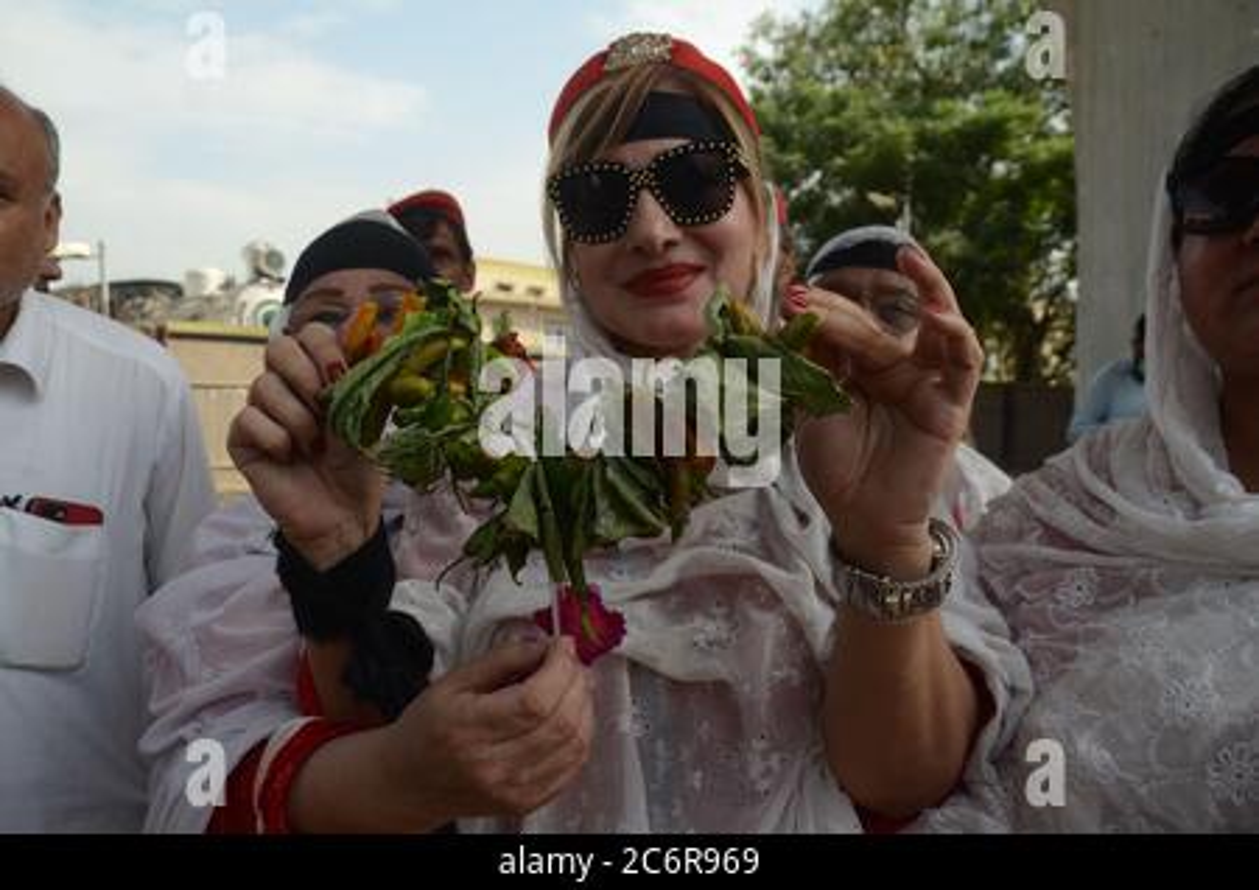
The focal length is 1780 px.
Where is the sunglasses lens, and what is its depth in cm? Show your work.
Location: (698, 186)
Edges: (656, 169), (731, 202)
Apparent size = sqrt((731 - 656)**2 + (202 - 169)**2) = 82 px
True size ~ 6.0 cm
Distance from the camera = focal length * true size / apparent size = 1780 * 6.0 / 82 = 130.2 cm
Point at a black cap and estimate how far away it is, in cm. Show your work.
Location: (362, 253)
Edges: (295, 267), (418, 242)
Apparent size = sqrt((418 - 295)**2 + (267 - 242)**2) = 126 px
True size ~ 11.3 cm
Distance from the camera = focal length * true size / apparent size = 1780 * 11.3 / 126 = 159.6 cm
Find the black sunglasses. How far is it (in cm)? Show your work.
Location: (664, 177)
Edges: (555, 208), (745, 172)
Apparent size = sqrt((745 - 555)**2 + (208 - 172)**2) = 193 px
True size ~ 14.0 cm
Distance from the camera = focal length * true size / apparent size = 1780 * 14.0 / 193 = 129.1 cm
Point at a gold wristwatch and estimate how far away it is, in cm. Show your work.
Location: (902, 594)
Edges: (851, 605), (955, 558)
Apparent size = sqrt((955 - 851)**2 + (605 - 558)**2) = 114 px
True size ~ 7.4 cm
Distance from the camera = focal length * true size / apparent size = 1780 * 7.4 / 114 = 115.5 cm
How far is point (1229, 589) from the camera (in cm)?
127.2
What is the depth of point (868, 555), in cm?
116.5
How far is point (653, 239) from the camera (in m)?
1.263
